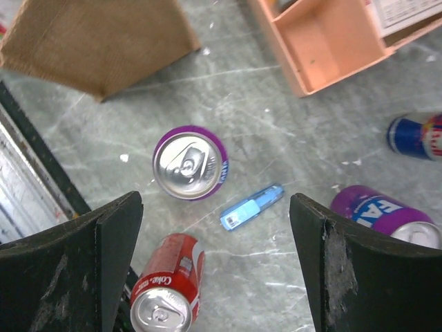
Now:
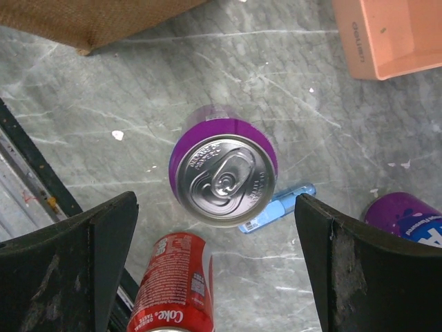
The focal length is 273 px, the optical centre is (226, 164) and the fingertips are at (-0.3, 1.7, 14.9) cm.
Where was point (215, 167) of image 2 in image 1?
[180, 156]
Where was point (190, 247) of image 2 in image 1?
[182, 241]
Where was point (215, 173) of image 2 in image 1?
[180, 160]
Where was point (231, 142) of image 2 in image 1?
[189, 138]
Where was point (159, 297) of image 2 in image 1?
[154, 270]
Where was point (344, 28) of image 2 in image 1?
[281, 63]
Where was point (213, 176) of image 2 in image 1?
[179, 162]
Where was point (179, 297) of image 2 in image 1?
[169, 268]
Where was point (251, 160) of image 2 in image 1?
[203, 149]
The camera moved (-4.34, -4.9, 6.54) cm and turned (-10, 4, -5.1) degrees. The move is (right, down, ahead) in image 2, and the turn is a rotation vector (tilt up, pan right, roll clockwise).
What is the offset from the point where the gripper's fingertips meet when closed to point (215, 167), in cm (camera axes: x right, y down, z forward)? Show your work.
Same point in image 1: (180, 156)
Lens distortion: small
Without the rotation = (180, 156) rotated by (10, -4, 5.1) degrees = (162, 102)
Shift in y = 102 - 167 = -65 px
Pixels from centre = 102 - 164 = -62 px
Depth = (focal length · move down - pixels from centre · move ahead) / shift = (273 · (-4.9) - (-62) · 6.54) / (-65) = (-1337.7 - (-405.48)) / (-65) = -932.22 / (-65) = 14.3 cm
Right of the camera = (x - centre x) · depth / focal length = (215 - 226) · 14.3 / 273 = -0.6 cm
Down from the camera = (y - centre y) · depth / focal length = (167 - 164) · 14.3 / 273 = 0.2 cm
From the fingertips = (right, down, depth) - fingertips = (-0.6, 0.2, 14.3) - (-0.3, 1.7, 14.9) = (-0.3, -1.5, -0.6) cm
Is that point where the fingertips would close? maybe
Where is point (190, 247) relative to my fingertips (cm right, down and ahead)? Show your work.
Same point in image 1: (182, 241)
Lens distortion: small
Without the rotation = (182, 241) rotated by (10, -4, 5.1) degrees = (159, 187)
Shift in y = 187 - 247 = -60 px
Pixels from centre = 187 - 164 = 23 px
Depth = (focal length · move down - pixels from centre · move ahead) / shift = (273 · (-4.9) - 23 · 6.54) / (-60) = (-1337.7 - 150.42) / (-60) = -1488.12 / (-60) = 24.8 cm
Right of the camera ≈ -3.3 cm
Down from the camera ≈ 7.7 cm
From the fingertips = (right, down, depth) - fingertips = (-3.3, 7.7, 24.8) - (-0.3, 1.7, 14.9) = (-3.0, 6.0, 9.9) cm
Is that point where the fingertips would close? no
